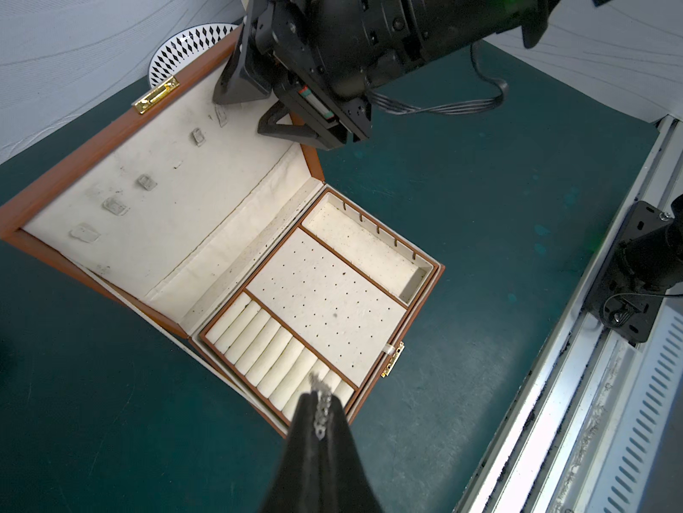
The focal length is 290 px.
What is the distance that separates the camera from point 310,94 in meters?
0.17

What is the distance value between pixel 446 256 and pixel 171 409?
0.38 m

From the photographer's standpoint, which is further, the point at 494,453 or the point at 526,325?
the point at 526,325

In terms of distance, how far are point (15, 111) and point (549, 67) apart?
0.89 m

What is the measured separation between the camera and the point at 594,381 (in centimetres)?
36.1

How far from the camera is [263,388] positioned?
0.878 ft

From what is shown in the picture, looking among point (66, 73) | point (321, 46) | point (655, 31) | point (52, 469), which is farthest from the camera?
point (655, 31)

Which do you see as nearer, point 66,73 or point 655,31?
point 66,73

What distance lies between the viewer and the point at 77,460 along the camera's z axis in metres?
0.28

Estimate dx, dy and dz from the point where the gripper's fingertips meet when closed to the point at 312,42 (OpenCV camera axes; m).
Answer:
(-0.009, -0.161, 0.062)

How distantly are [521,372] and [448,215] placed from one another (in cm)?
20.2

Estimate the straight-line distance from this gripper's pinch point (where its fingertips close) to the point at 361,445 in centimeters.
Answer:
26.0

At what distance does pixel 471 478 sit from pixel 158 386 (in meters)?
0.35

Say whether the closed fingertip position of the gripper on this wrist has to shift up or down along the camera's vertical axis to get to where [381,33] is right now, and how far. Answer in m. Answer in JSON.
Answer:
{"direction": "up", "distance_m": 0.149}

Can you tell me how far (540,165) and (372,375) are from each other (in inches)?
16.36

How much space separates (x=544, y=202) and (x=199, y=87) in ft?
1.55

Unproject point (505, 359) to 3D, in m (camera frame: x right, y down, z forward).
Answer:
(0.193, 0.114, 0.360)

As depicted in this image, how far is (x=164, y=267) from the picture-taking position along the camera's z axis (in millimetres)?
233

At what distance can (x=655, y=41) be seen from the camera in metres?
0.47

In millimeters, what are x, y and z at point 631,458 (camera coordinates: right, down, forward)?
(306, 200, 334)

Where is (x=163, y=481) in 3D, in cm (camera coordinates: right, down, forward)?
(-18.2, 21.3, 28.5)

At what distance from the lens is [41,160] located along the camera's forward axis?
39.6 centimetres

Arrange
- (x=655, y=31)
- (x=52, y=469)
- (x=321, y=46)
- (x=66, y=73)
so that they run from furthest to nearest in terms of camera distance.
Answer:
(x=655, y=31) → (x=66, y=73) → (x=52, y=469) → (x=321, y=46)

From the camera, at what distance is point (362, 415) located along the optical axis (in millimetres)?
324

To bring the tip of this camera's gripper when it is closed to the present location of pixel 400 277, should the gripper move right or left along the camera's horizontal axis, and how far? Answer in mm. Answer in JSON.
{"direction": "right", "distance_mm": 72}

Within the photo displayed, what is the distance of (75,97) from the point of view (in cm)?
41.9

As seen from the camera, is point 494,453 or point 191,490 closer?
point 191,490
